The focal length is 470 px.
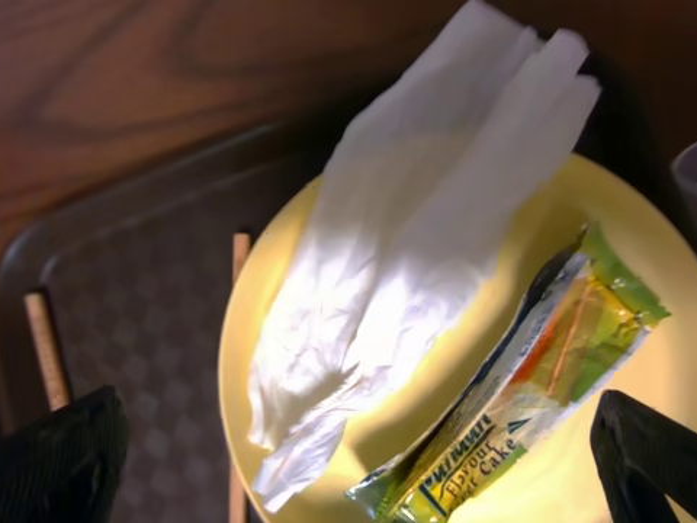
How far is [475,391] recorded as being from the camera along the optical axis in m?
0.17

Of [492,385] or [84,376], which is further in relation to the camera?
[84,376]

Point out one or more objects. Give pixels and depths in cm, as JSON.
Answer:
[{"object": "crumpled white napkin", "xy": [402, 246], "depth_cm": 17.4}, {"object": "green-and-yellow sachet", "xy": [533, 376], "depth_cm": 17.4}, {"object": "yellow plate", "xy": [664, 392], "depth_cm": 17.2}]

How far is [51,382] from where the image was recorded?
0.23 metres

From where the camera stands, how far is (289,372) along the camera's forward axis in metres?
0.19

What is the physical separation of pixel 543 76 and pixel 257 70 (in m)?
0.13

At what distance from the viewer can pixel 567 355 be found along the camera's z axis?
0.570 feet

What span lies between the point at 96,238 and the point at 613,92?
238 millimetres

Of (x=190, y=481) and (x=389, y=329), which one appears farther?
(x=190, y=481)

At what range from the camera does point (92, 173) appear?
234 mm

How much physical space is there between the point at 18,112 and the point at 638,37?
29.7 centimetres

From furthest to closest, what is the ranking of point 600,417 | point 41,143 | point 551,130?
point 41,143, point 551,130, point 600,417

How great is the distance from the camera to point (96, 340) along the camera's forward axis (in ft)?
0.73

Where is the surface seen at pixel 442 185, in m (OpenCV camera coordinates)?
(0.034, -0.027, 0.168)

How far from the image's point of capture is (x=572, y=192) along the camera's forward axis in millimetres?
173

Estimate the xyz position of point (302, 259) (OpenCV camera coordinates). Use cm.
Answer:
(-1.8, -0.1, 18.8)

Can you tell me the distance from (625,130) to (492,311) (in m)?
0.09

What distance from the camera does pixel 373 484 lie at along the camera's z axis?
176 mm
